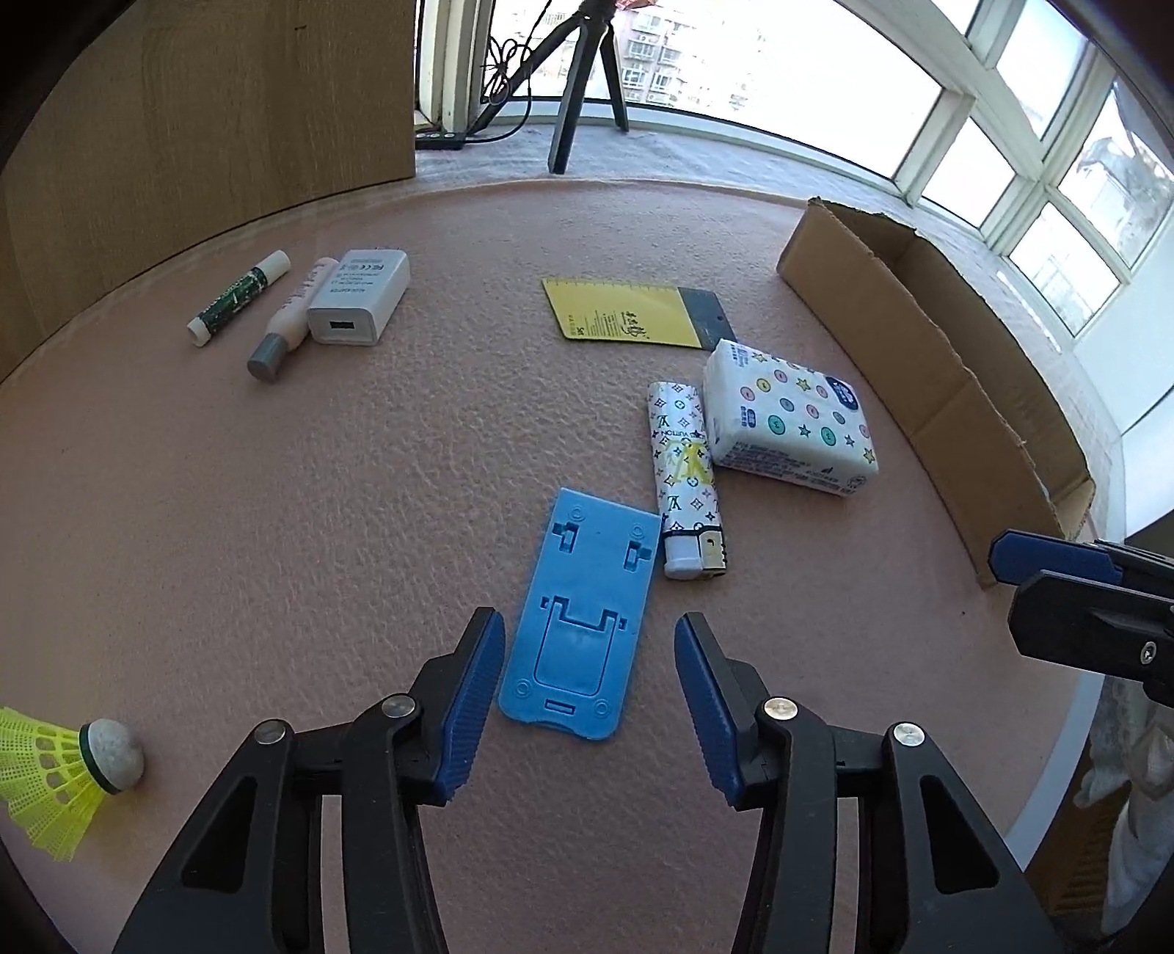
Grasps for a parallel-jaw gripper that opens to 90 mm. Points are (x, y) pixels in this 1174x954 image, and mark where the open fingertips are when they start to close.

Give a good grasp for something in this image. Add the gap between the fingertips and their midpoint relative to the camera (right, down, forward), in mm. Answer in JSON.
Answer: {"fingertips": [[258, 329], [421, 321]], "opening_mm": 89, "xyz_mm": [-119, -82, 174]}

